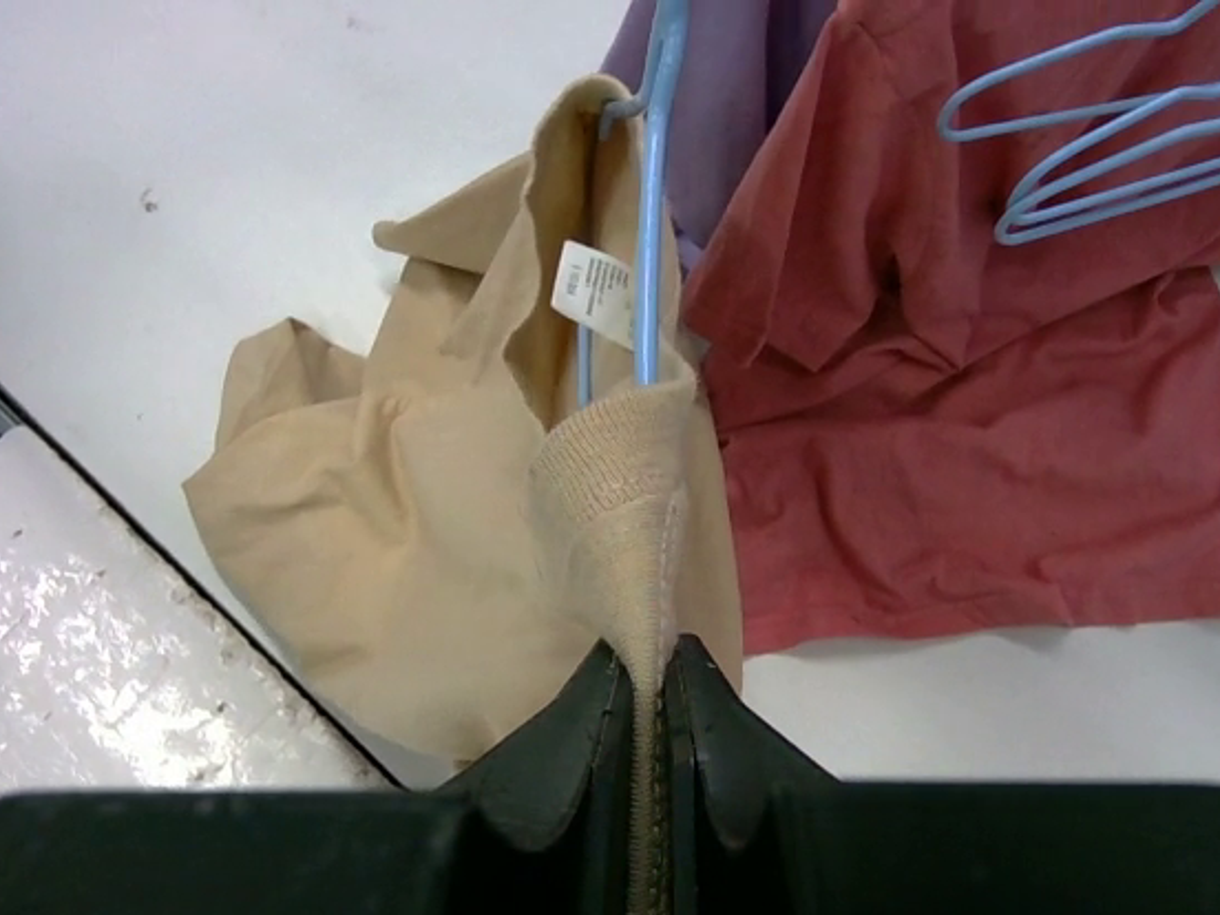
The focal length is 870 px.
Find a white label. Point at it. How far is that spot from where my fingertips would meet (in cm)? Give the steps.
Where the fingertips would meet: at (648, 649), depth ≈ 14.9 cm
White label: at (595, 281), depth ≈ 18.5 cm
Forward = object depth − fingertip depth = 18.5 − 14.9 = 3.6 cm
Right of the fingertips ≈ -1.1 cm
Down from the fingertips ≈ -7.3 cm
Distance = √(forward² + right² + down²) = √(3.6² + (-1.1)² + (-7.3)²) = 8.2 cm
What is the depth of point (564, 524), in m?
0.135
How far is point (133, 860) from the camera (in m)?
0.032
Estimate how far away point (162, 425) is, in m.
0.505
